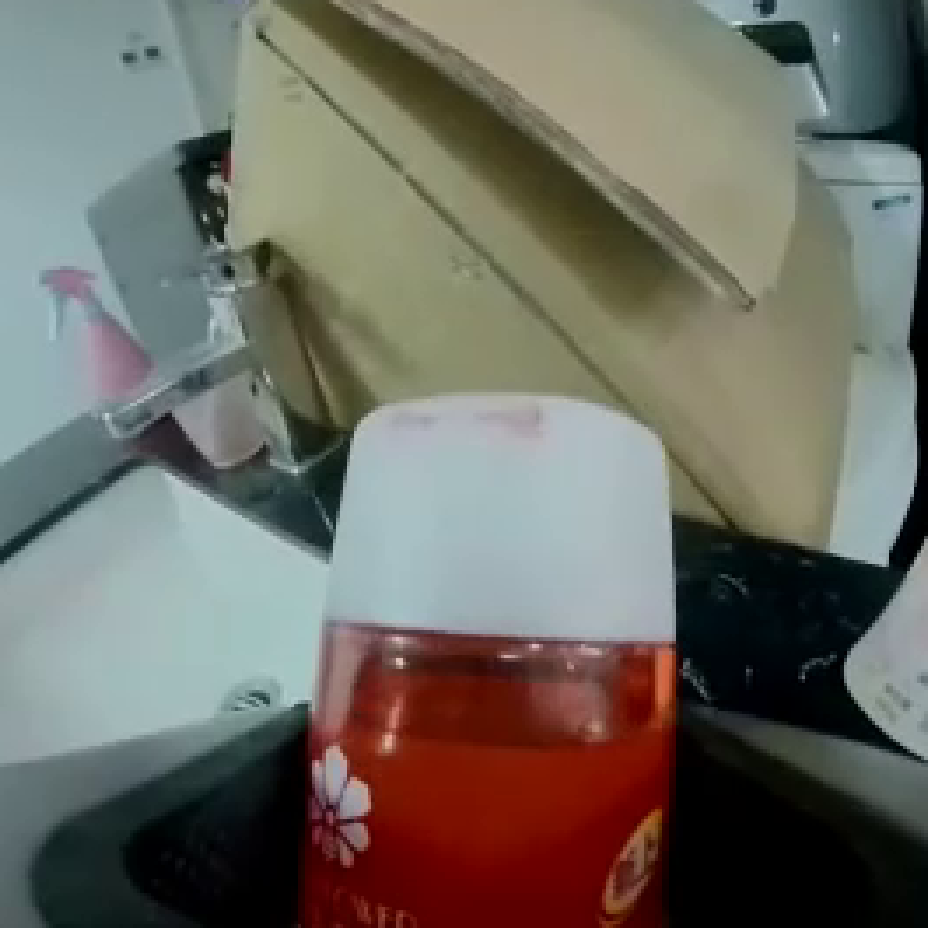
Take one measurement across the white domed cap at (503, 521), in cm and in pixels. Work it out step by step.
Actual size ≈ 3.6 cm
Edges: (500, 634), (507, 396)
Size in pixels = √((507 - 500)² + (634 - 396)²) = 238 px
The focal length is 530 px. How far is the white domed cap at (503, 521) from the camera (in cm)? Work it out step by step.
Depth = focal length · actual size / size in pixels = 530 · 3.6 / 238 = 8.0 cm
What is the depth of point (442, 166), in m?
0.217
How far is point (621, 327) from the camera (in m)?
0.242
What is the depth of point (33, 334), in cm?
162.2
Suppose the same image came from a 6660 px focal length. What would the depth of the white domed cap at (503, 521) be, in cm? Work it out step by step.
Depth = focal length · actual size / size in pixels = 6660 · 3.6 / 238 = 100.7 cm
